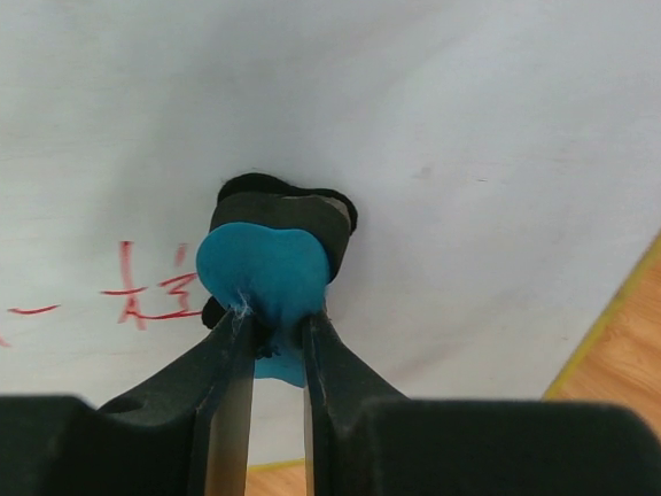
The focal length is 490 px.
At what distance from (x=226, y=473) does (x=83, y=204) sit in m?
0.079

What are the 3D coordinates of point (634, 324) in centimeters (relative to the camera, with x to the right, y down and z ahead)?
(20.0, 5.0, 33.6)

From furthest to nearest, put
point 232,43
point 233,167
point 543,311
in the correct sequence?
point 543,311, point 233,167, point 232,43

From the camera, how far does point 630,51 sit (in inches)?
4.71

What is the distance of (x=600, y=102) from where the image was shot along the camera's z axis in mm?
128

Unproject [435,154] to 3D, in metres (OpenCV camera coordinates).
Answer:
(0.027, -0.024, 0.130)

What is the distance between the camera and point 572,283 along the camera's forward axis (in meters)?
0.183

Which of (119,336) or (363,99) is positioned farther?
(119,336)

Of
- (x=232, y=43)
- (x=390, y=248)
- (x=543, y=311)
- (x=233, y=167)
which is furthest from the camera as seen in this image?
(x=543, y=311)

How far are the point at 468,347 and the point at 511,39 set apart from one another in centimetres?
12.6

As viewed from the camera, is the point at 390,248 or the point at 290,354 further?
the point at 390,248

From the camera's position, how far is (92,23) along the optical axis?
0.093m

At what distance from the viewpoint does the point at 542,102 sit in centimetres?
12.5

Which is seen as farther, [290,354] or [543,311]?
[543,311]

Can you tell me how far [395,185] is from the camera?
13.4 centimetres

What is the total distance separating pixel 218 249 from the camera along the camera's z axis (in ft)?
0.381

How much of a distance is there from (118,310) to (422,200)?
0.322ft

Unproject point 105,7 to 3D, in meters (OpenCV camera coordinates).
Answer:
(-0.043, -0.046, 0.091)

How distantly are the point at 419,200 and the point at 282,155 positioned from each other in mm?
42

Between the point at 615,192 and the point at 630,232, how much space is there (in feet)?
0.076

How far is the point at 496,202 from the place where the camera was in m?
0.146

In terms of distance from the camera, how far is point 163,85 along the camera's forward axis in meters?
0.105

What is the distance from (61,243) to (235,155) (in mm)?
55
